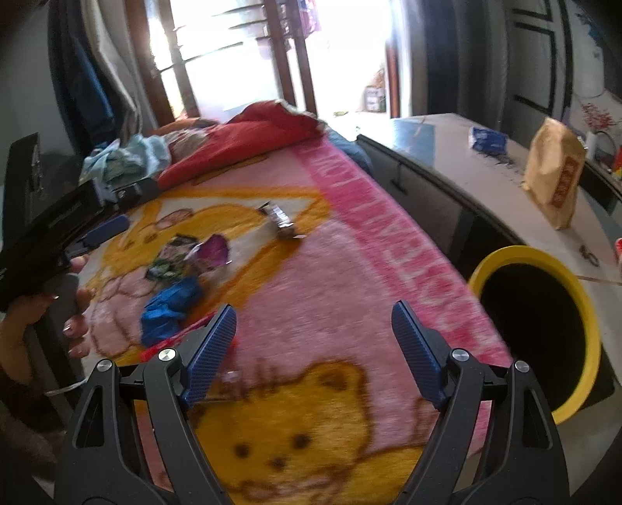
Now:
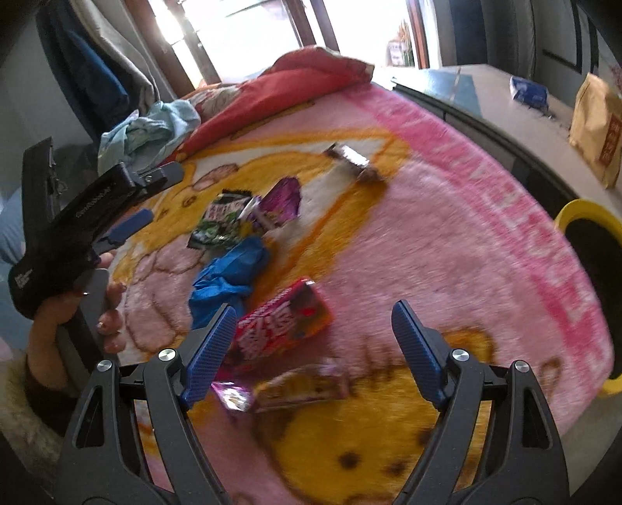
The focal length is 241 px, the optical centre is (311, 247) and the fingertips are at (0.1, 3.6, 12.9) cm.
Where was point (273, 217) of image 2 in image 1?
[206, 263]
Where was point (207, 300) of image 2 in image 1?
[152, 320]
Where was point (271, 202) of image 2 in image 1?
[204, 251]
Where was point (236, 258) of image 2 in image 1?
[177, 291]
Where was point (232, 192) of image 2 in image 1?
[183, 237]
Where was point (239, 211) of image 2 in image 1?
[185, 253]
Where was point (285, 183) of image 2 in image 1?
[214, 238]
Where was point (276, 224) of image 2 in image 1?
[209, 268]
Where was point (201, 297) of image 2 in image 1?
[148, 317]
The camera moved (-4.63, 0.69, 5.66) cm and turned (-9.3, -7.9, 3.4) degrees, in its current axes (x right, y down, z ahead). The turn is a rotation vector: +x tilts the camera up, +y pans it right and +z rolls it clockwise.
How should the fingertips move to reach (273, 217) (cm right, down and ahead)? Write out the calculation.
Match in image 1: (206, 263)
Lens distortion: too large to triangulate
Estimated depth ≈ 19.5 cm
Right of the camera = (x - centre x) × depth / focal length = (273 - 311) × 19.5 / 241 = -3.1 cm
Down from the camera = (y - centre y) × depth / focal length = (217 - 247) × 19.5 / 241 = -2.4 cm
From the fingertips = (right, down, depth) - fingertips = (-3.1, -2.4, 19.5) - (0.1, 3.6, 12.9) = (-3.2, -6.0, 6.6) cm
Would closing now pinch that exact spot? no
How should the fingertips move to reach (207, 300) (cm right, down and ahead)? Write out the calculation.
Match in image 1: (152, 320)
Lens distortion: too large to triangulate
Estimated depth ≈ 15.7 cm
Right of the camera ≈ -7.4 cm
Down from the camera ≈ 3.8 cm
From the fingertips = (right, down, depth) - fingertips = (-7.4, 3.8, 15.7) - (0.1, 3.6, 12.9) = (-7.5, 0.2, 2.8) cm
Would closing now pinch that exact spot? no
